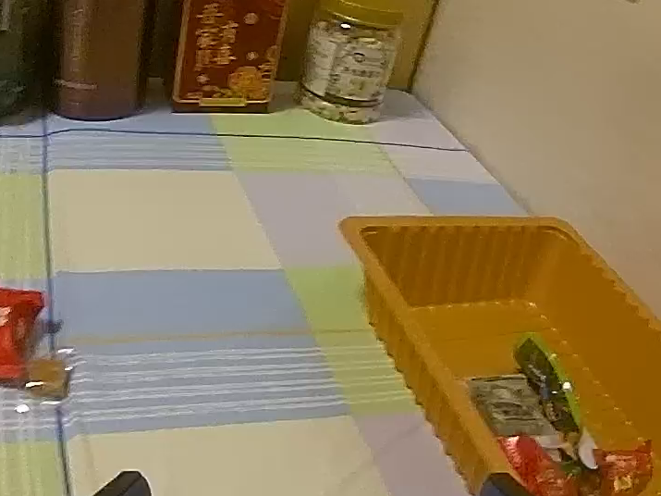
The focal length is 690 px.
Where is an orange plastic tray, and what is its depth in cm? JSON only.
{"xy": [456, 292], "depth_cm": 52.1}
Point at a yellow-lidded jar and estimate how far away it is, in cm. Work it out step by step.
Position in the image: (359, 25)
Edge pixels: (308, 43), (393, 64)
Size in pixels = √((393 − 308)² + (64 − 43)²) = 88 px
True size ≈ 9.4 cm
Depth = focal length × true size / size in pixels = 690 × 9.4 / 88 = 73.7 cm
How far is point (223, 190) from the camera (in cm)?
58.5
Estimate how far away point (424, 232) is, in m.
0.483
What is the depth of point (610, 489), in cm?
37.0
